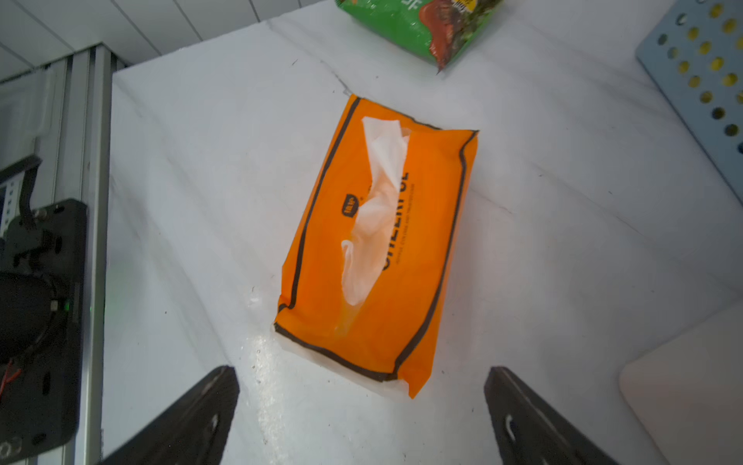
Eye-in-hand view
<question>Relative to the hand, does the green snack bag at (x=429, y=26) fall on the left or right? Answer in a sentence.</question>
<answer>To center on the green snack bag, the arm must translate right.</answer>
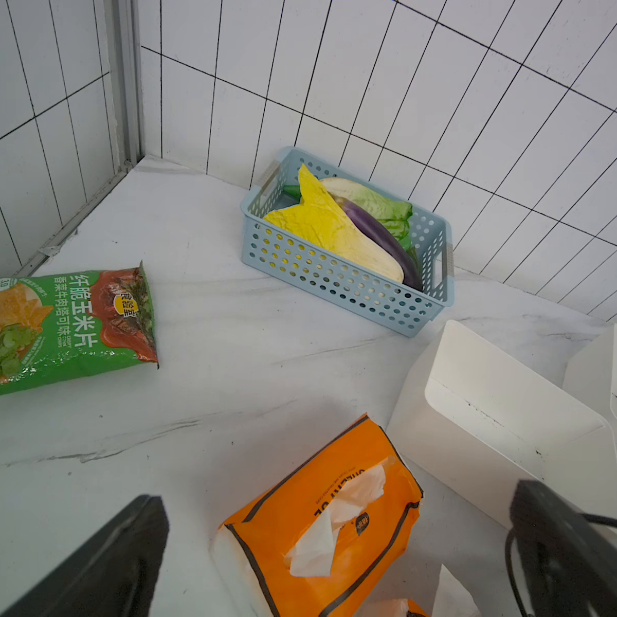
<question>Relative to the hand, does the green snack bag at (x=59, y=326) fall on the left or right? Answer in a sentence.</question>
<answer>To center on the green snack bag at (x=59, y=326), the arm must translate left.</answer>
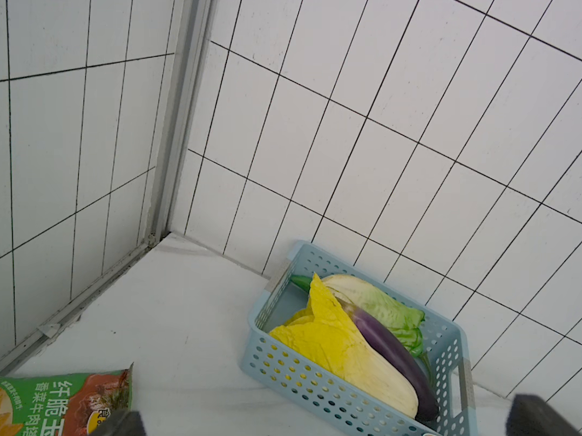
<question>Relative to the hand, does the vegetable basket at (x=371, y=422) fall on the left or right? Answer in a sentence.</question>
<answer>To center on the vegetable basket, the arm must translate right.</answer>
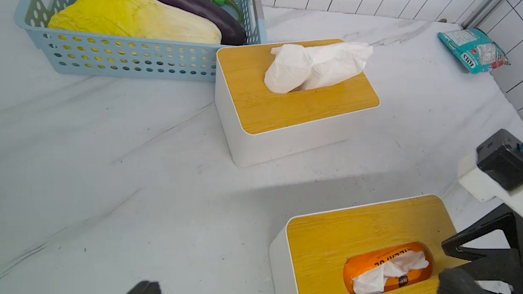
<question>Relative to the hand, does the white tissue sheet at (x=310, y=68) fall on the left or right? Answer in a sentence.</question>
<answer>To center on the white tissue sheet at (x=310, y=68), the arm must translate right.</answer>
